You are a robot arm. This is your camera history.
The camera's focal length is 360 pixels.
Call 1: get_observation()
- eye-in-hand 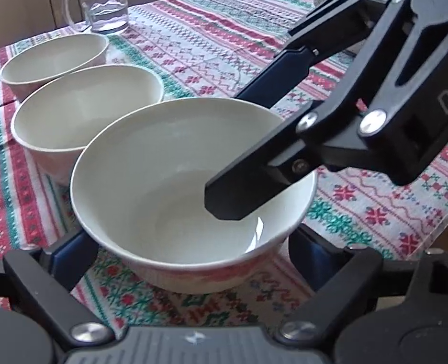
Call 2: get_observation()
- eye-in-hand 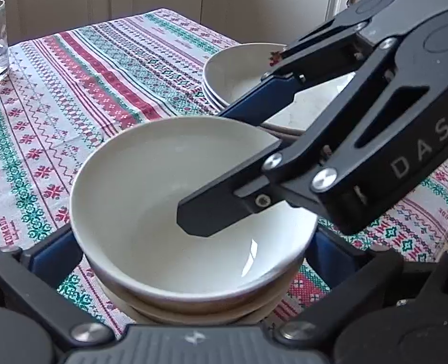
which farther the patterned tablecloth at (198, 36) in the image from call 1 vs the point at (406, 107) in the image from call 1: the patterned tablecloth at (198, 36) in the image from call 1
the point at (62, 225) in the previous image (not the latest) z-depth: 218mm
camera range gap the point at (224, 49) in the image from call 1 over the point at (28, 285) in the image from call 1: 332mm
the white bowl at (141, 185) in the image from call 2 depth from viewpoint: 182mm
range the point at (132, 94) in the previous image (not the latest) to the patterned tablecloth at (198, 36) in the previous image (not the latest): 216mm
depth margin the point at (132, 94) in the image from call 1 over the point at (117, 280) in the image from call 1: 80mm
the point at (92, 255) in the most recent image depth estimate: 122mm
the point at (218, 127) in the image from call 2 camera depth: 191mm
